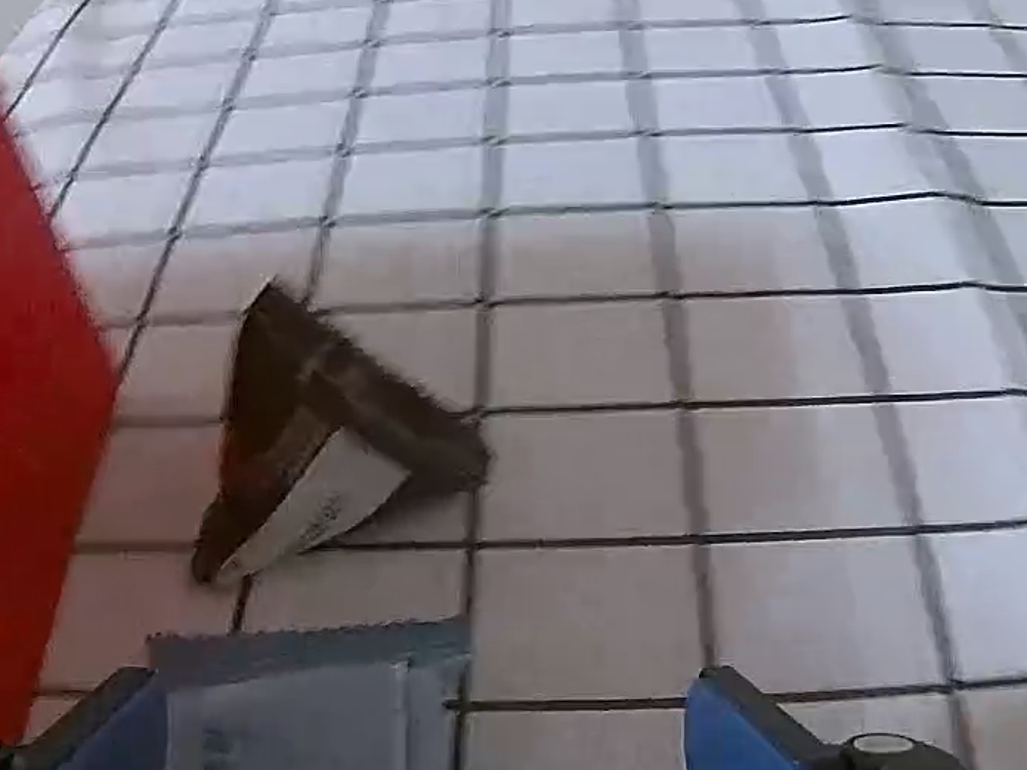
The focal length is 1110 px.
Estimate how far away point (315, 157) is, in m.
0.341
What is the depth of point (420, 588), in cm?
22.4
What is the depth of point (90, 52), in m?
0.423
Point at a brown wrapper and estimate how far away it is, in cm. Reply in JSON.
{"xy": [328, 442], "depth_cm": 21.8}
